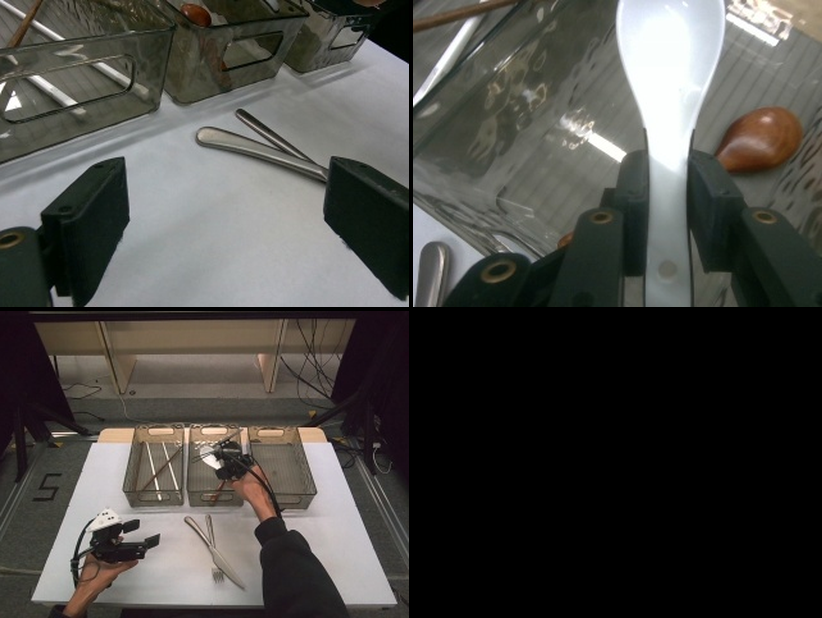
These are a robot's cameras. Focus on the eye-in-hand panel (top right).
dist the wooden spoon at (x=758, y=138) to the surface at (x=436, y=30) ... 0.253 meters
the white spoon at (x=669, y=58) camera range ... 0.081 meters
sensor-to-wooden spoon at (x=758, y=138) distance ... 0.171 meters
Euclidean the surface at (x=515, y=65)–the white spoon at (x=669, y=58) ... 0.101 meters
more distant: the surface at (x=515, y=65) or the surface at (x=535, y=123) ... the surface at (x=535, y=123)
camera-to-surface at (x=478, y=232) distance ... 0.115 meters
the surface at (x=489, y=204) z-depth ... 0.187 meters
